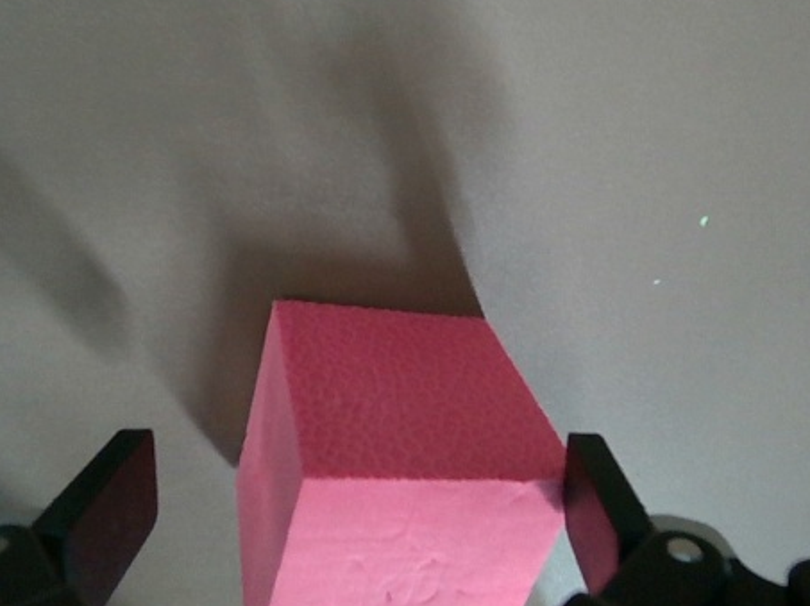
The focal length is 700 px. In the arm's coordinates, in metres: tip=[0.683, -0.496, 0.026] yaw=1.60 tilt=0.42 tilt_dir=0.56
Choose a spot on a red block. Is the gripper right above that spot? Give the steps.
Red block: at (403, 462)
Going straight down, the gripper lands at: (359, 471)
Offset right in the picture ≈ 0.006 m
Offset up in the picture ≈ 0.025 m
Picture right, in the arm's axes = (cos(yaw), sin(yaw)) = (cos(1.60), sin(1.60)) = (-0.029, 1.000)
Picture up, in the arm's axes = (-sin(yaw), cos(yaw)) = (-1.000, -0.029)
Move = offset right × picture right + offset up × picture up = 0.006 × (-0.029, 1.000) + 0.025 × (-1.000, -0.029) = (-0.025, 0.005) m
New position = tip + move = (0.683, -0.496) + (-0.025, 0.005) = (0.658, -0.491) m
Distance to move = √((-0.025)² + 0.005²) = 0.025 m
Lined up (within 0.02 m)? 0.025 ≥ 0.02, so no
